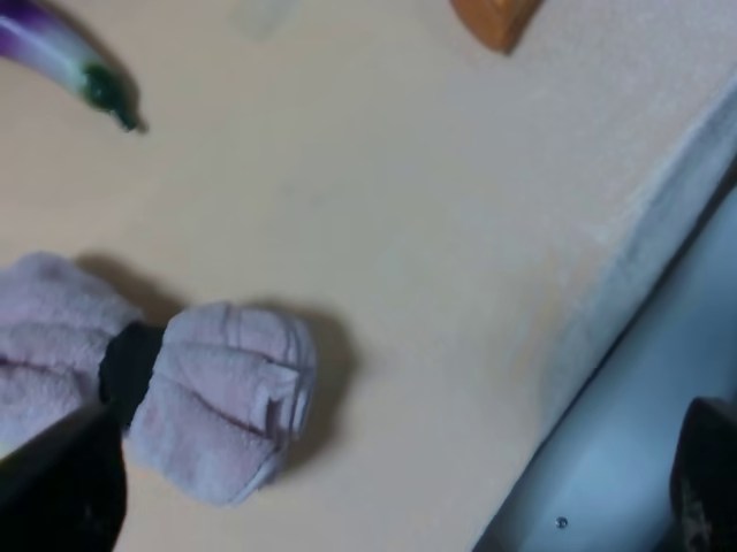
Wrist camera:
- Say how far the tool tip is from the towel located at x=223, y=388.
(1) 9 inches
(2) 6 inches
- (1) 9 inches
